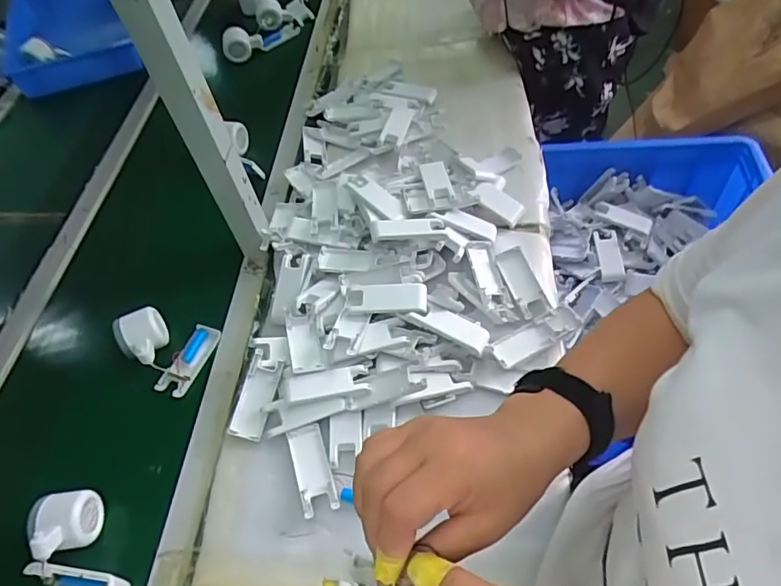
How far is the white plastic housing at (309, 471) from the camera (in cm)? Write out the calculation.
Edge pixels: (291, 430), (313, 517)
Physical size ≈ 10.2 cm
Size in the image = √((313 − 291)² + (517 − 430)²) = 90 px
Focal length ≈ 550 px
Depth = focal length × physical size ÷ size in the image = 550 × 10.2 ÷ 90 = 62.3 cm
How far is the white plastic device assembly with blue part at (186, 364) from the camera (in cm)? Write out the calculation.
Edge pixels: (112, 324), (209, 358)
Physical size ≈ 13.6 cm
Size in the image = √((209 − 112)² + (358 − 324)²) = 103 px
Depth = focal length × physical size ÷ size in the image = 550 × 13.6 ÷ 103 = 72.6 cm
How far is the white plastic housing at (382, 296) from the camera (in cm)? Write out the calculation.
Edge pixels: (347, 298), (427, 298)
Physical size ≈ 10.2 cm
Size in the image = 427 − 347 = 80 px
Depth = focal length × physical size ÷ size in the image = 550 × 10.2 ÷ 80 = 70.1 cm
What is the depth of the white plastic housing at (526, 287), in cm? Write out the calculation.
Edge pixels: (505, 250), (539, 316)
Physical size ≈ 10.0 cm
Size in the image = √((539 − 505)² + (316 − 250)²) = 74 px
Depth = focal length × physical size ÷ size in the image = 550 × 10.0 ÷ 74 = 74.3 cm
